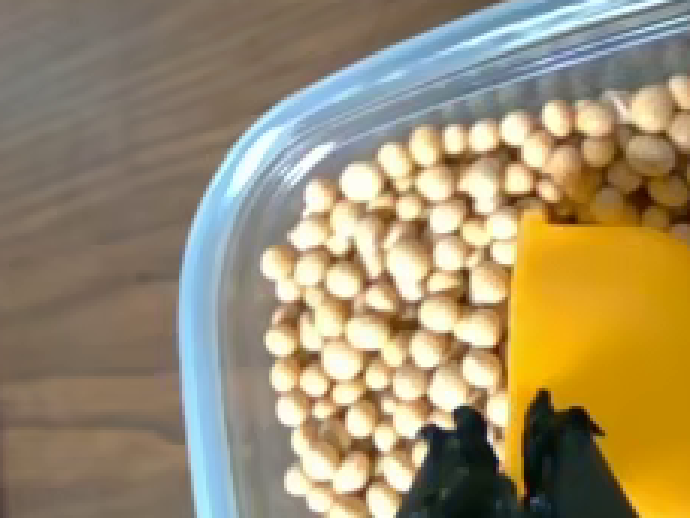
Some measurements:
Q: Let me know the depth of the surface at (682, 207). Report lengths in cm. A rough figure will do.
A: 15 cm
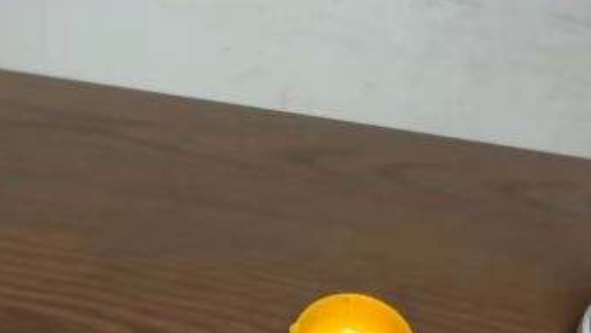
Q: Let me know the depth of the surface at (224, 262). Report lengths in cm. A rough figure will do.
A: 38 cm
